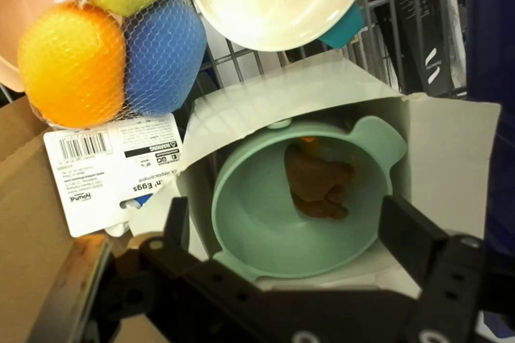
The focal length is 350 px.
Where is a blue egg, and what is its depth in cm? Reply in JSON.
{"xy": [166, 57], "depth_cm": 24.2}
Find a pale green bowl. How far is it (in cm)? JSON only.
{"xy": [262, 212], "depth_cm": 28.7}
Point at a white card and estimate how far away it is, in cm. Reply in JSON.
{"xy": [98, 168], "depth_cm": 26.1}
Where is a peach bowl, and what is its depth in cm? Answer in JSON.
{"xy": [3, 24], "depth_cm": 28.6}
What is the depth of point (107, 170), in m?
0.264
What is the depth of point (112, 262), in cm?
11.0
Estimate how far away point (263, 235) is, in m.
0.284
